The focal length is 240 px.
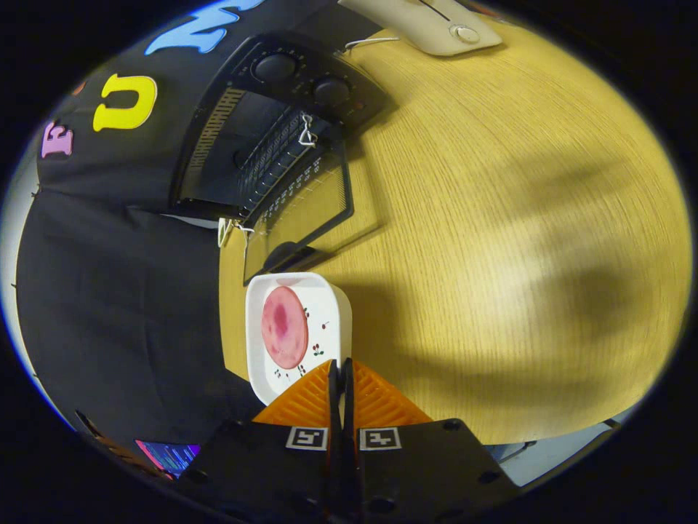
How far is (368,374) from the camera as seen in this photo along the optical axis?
0.120 m

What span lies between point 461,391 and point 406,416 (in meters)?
0.110

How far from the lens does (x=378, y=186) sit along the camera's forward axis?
233 mm

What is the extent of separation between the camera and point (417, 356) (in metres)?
0.187

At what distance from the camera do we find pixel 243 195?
0.388m

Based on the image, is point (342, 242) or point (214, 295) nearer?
point (342, 242)

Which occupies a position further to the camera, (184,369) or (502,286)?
(184,369)

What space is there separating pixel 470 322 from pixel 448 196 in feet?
0.377

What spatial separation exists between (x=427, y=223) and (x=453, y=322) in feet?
0.313

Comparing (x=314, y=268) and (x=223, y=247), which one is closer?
(x=314, y=268)

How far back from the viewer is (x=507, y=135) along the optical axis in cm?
13.1

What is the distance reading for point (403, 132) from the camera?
0.694ft

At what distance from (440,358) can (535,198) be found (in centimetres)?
15.9

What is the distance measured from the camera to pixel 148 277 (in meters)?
0.651

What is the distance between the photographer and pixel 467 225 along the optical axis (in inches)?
6.44

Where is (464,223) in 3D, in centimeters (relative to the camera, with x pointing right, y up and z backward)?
(8.8, 3.5, -16.6)

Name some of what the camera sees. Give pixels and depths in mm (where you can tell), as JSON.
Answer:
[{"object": "white square plate", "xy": [332, 306]}, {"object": "wire rack", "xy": [273, 156]}, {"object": "wooden table", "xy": [502, 218], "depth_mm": 141}, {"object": "door handle", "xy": [287, 256], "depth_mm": 264}, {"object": "black toaster oven", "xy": [240, 109]}]

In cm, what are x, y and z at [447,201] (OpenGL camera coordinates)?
(8.0, 5.7, -17.7)
